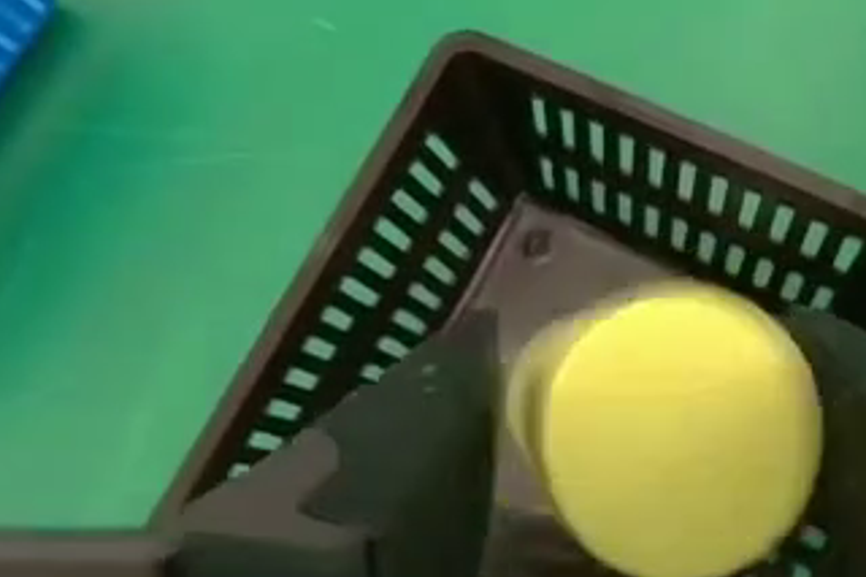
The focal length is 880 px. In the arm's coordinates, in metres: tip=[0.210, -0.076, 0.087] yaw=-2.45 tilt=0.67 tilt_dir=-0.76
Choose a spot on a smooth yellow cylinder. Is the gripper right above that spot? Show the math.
Smooth yellow cylinder: pixel (667, 426)
Going straight down, the gripper lands at: (640, 362)
Gap right in the picture ≈ 0.002 m
Gap up in the picture ≈ -0.010 m
Picture right, in the arm's axes = (cos(yaw), sin(yaw)) = (cos(-2.45), sin(-2.45)) = (-0.770, -0.638)
Picture up, in the arm's axes = (-sin(yaw), cos(yaw)) = (0.638, -0.770)
Move = gap right × picture right + gap up × picture up = 0.002 × (-0.770, -0.638) + (-0.010) × (0.638, -0.770) = (-0.008, 0.006) m
Goal = tip + move = (0.210, -0.076) + (-0.008, 0.006) = (0.202, -0.070) m
Distance to move = √((-0.008)² + 0.006²) = 0.010 m
Lined up (within 0.02 m)? 0.010 < 0.02, so yes
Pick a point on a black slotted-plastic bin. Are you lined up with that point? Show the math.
Black slotted-plastic bin: pixel (769, 255)
Going straight down, the gripper lands at: (640, 362)
Gap right in the picture ≈ 0.027 m
Gap up in the picture ≈ 0.031 m
Picture right, in the arm's axes = (cos(yaw), sin(yaw)) = (cos(-2.45), sin(-2.45)) = (-0.770, -0.638)
Picture up, in the arm's axes = (-sin(yaw), cos(yaw)) = (0.638, -0.770)
Move = gap right × picture right + gap up × picture up = 0.027 × (-0.770, -0.638) + 0.031 × (0.638, -0.770) = (-0.001, -0.041) m
Goal = tip + move = (0.210, -0.076) + (-0.001, -0.041) = (0.209, -0.117) m
Distance to move = √((-0.001)² + (-0.041)²) = 0.041 m
Lined up (within 0.02 m)? 0.041 ≥ 0.02, so no
